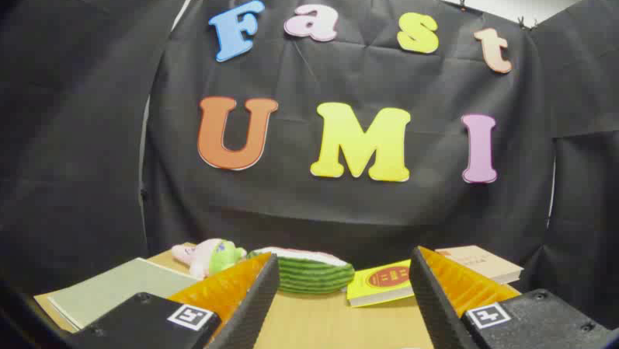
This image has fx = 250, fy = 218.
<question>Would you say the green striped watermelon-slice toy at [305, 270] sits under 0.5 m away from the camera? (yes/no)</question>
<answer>no</answer>
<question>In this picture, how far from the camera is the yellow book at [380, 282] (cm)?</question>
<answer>The depth is 59.5 cm.</answer>
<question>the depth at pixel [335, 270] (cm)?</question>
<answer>Estimated at 60.7 cm.</answer>
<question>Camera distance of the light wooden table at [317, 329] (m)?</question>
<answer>Looks like 0.458 m.</answer>
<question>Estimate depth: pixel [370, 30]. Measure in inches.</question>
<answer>Somewhere near 32.5 in.</answer>
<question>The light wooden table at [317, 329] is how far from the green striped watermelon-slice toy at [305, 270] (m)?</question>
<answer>Roughly 0.184 m.</answer>
